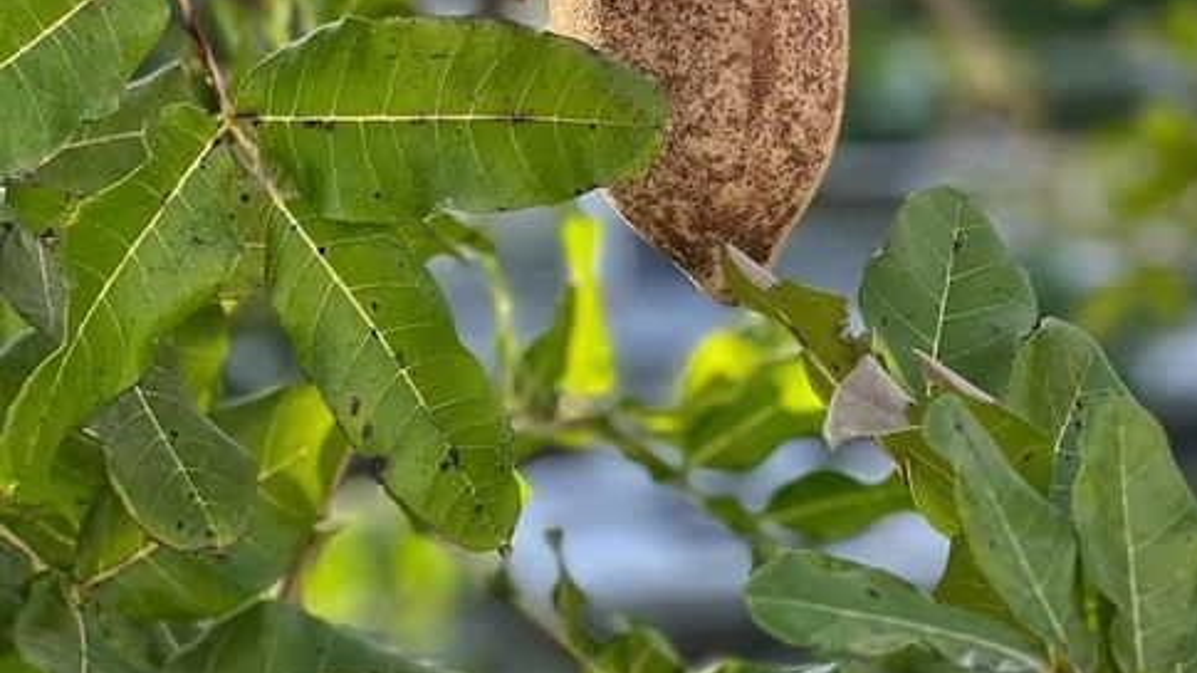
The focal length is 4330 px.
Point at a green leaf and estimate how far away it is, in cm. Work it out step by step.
Position in the image: (443, 115)
Endpoints: (241, 110), (661, 124)
Apparent span = sqrt((661 - 241)**2 + (124 - 110)**2) = 420 px
Physical span ~ 13.5 cm
Depth = focal length * physical span / apparent span = 4330 * 13.5 / 420 = 139.2 cm
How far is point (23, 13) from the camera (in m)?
1.39
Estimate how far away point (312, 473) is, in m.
1.70
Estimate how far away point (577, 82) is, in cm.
135.9
